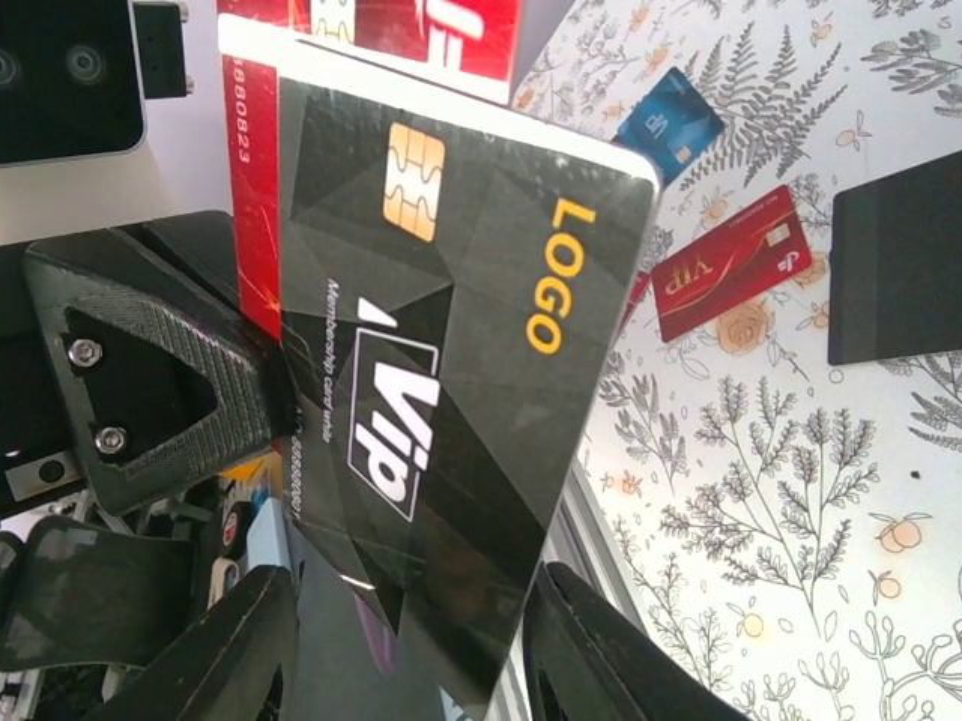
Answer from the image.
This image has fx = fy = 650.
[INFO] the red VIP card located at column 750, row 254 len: 0.081m.
